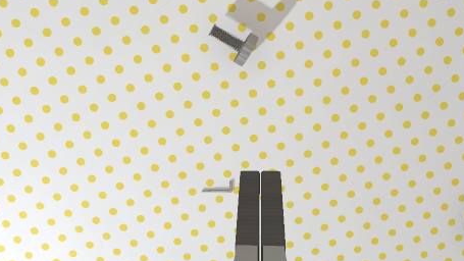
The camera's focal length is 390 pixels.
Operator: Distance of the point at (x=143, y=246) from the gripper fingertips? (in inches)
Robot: I'd put it at 16 inches.
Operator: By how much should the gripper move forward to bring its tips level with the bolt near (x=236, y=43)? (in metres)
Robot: The bolt near (x=236, y=43) is 0.30 metres ahead.
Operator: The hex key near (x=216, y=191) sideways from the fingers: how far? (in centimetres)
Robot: Roughly 5 centimetres left.
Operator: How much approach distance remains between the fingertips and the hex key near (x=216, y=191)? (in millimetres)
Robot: It's 255 millimetres.
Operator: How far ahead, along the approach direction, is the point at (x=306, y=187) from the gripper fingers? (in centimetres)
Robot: Around 27 centimetres to go.
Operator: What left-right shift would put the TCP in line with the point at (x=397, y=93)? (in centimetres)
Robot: Something like 17 centimetres right.
